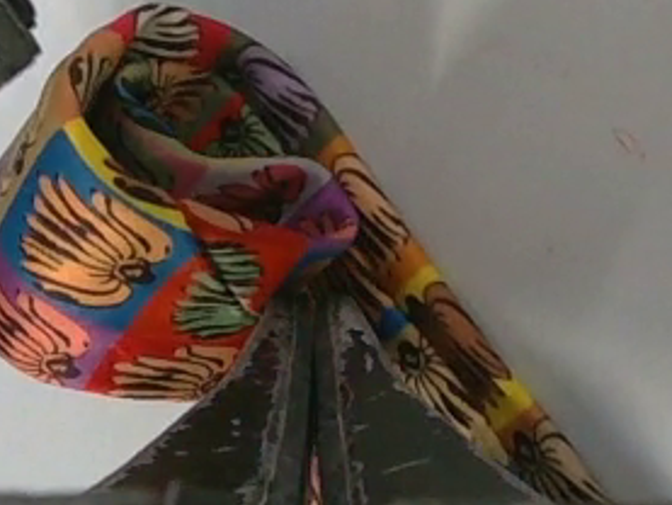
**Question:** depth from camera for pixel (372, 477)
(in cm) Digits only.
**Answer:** 8.5

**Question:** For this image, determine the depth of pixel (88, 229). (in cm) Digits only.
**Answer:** 12.9

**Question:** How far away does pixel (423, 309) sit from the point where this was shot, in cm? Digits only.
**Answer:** 14.2

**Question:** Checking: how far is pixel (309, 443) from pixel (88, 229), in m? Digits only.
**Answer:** 0.047

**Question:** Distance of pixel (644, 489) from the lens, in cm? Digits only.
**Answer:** 13.5

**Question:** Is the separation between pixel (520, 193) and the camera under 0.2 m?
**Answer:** yes

